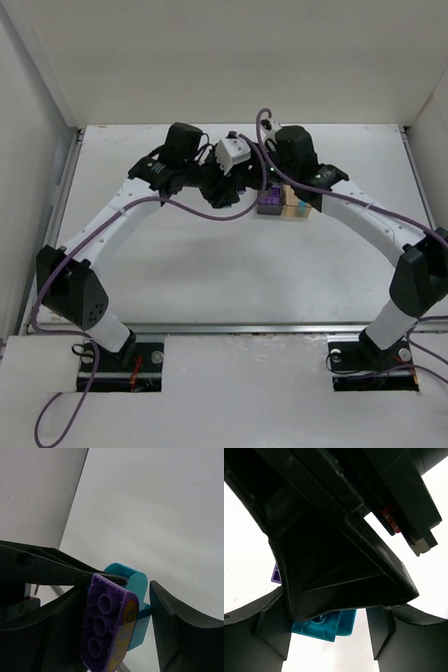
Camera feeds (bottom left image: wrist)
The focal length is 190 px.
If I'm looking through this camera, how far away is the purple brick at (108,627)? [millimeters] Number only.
111
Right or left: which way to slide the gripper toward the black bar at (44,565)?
left
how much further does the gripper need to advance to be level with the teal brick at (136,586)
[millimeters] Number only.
7
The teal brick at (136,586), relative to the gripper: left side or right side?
right
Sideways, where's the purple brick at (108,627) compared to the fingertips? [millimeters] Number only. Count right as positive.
-5
